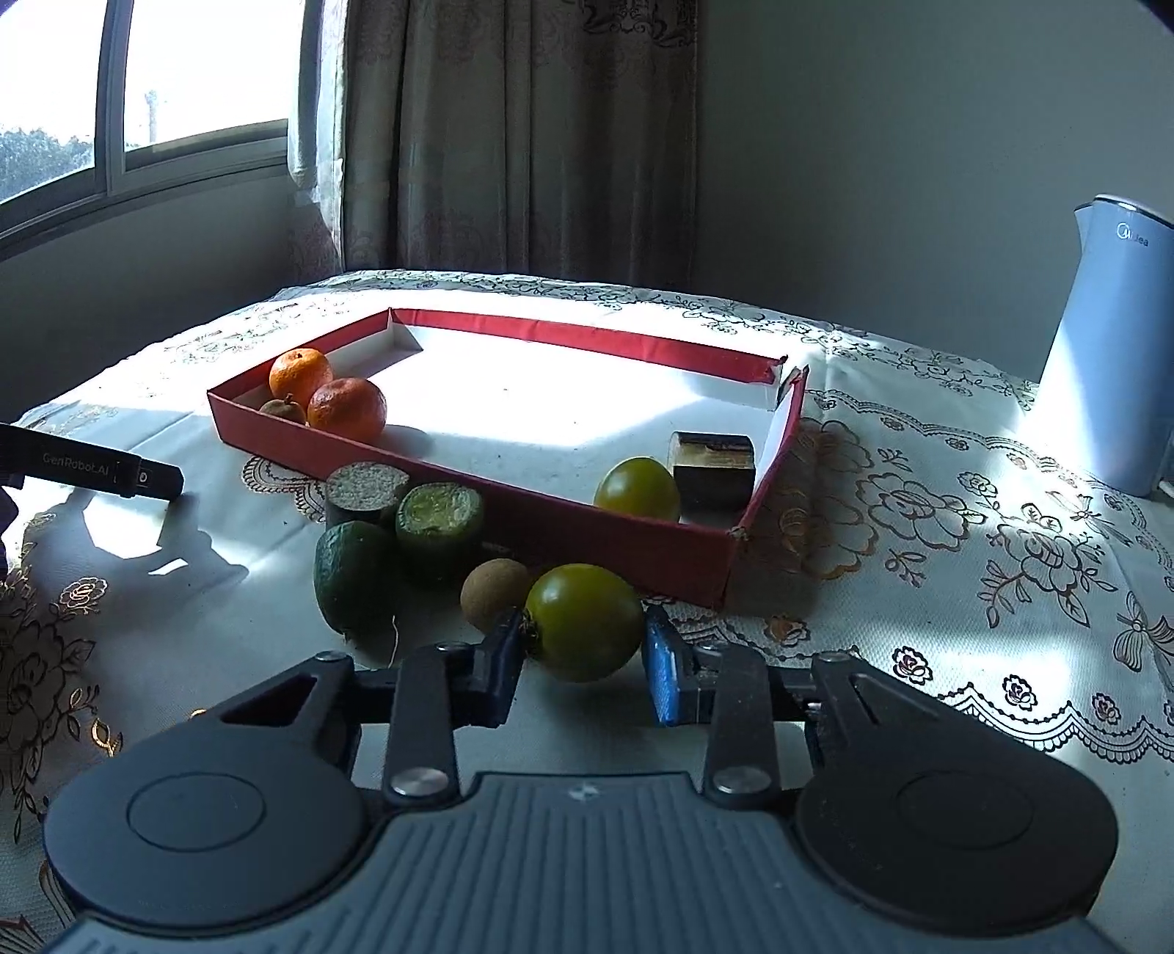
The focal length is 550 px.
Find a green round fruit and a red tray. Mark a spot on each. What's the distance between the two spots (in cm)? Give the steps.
Green round fruit: at (637, 488), depth ≈ 20.9 cm
Red tray: at (682, 561), depth ≈ 18.8 cm
Difference across the image ≈ 2.9 cm
Depth difference = 20.9 − 18.8 = 2.1 cm
Distance = √(difference across the image² + depth difference²) = √(2.9² + 2.1²) = 3.6 cm
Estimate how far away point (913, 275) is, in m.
0.912
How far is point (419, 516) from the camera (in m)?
0.190
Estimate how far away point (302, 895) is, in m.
0.036
